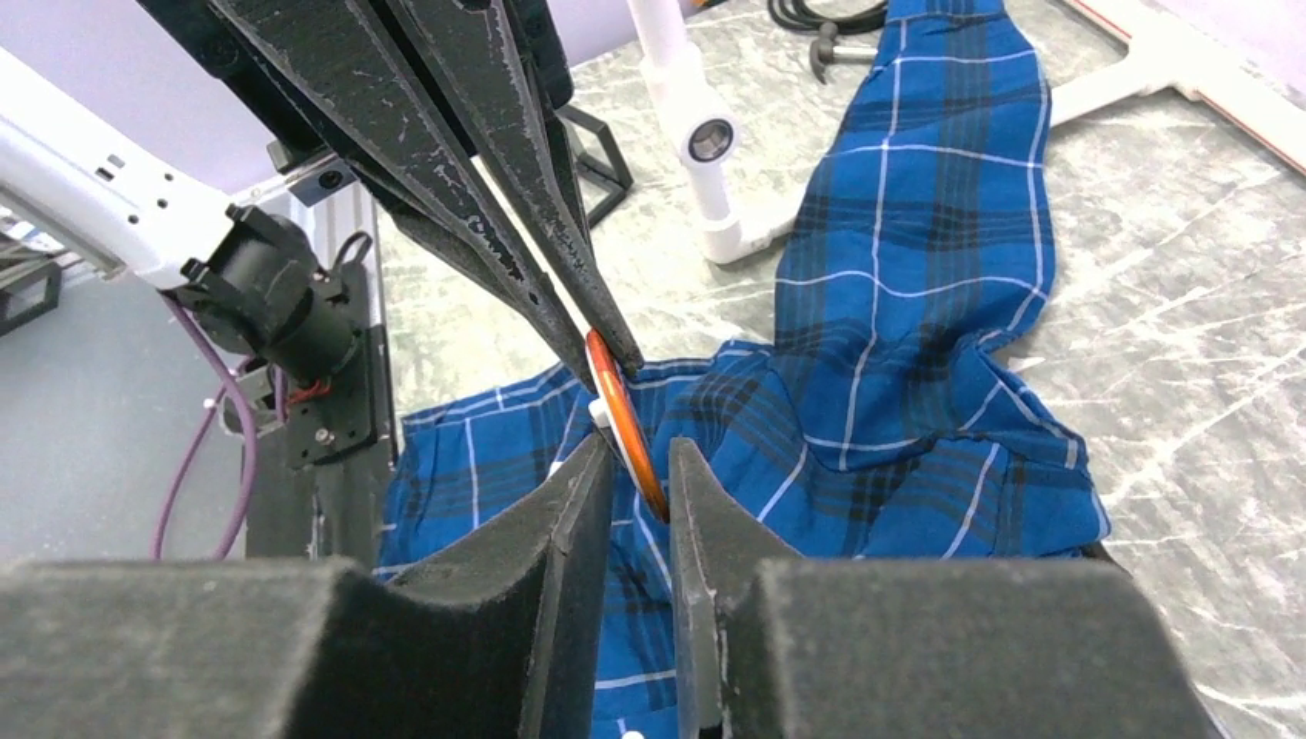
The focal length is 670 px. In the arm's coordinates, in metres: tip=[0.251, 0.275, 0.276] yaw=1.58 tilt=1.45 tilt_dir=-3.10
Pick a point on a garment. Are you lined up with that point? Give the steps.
Garment: at (872, 434)
Where the gripper would land, going straight down: (639, 450)
Offset right in the image ~ 0.072 m
Offset up in the image ~ 0.112 m
Image right, in the arm's axes = (cos(yaw), sin(yaw)) = (cos(1.58), sin(1.58)) = (-0.009, 1.000)
Image up, in the arm's axes = (-sin(yaw), cos(yaw)) = (-1.000, -0.009)
Move = offset right * image right + offset up * image up = 0.072 * (-0.009, 1.000) + 0.112 * (-1.000, -0.009) = (-0.113, 0.071) m
Goal = tip + move = (0.251, 0.275) + (-0.113, 0.071) = (0.138, 0.346) m
Distance to move = sqrt((-0.113)**2 + 0.071**2) = 0.133 m
Lined up (within 0.02 m)? 0.133 >= 0.02, so no
